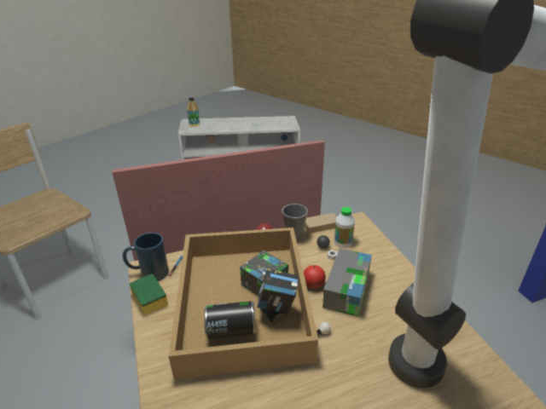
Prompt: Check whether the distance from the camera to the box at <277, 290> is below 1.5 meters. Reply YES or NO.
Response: YES

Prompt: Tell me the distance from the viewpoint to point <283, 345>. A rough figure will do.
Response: around 0.85 meters

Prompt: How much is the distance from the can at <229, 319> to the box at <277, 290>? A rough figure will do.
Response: around 0.12 meters

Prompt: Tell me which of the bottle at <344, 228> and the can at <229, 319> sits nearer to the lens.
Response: the can

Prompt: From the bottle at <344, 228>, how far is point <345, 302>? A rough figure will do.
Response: around 0.26 meters

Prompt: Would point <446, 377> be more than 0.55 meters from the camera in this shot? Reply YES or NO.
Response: YES

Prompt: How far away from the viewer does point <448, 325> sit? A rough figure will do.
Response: around 0.74 meters

